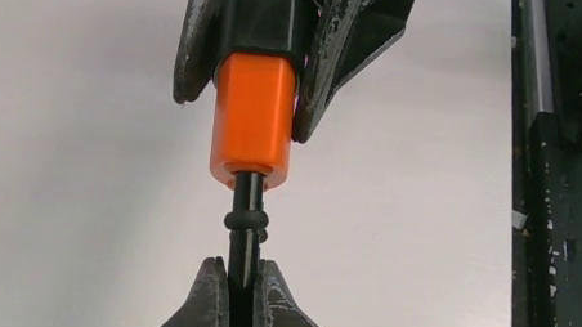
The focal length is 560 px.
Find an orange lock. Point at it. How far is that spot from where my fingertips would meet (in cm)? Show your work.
Where the fingertips would meet: pixel (243, 269), depth: about 14.9 cm
Orange lock: pixel (258, 79), depth: about 12.7 cm
Ahead = object depth - fingertip depth = 12.7 - 14.9 = -2.2 cm
Right of the fingertips: about 0.4 cm
Down from the fingertips: about -4.6 cm
Total distance = sqrt(ahead^2 + right^2 + down^2) = sqrt((-2.2)^2 + 0.4^2 + (-4.6)^2) = 5.1 cm
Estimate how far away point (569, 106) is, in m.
0.391
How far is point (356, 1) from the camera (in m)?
0.138
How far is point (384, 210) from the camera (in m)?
0.361
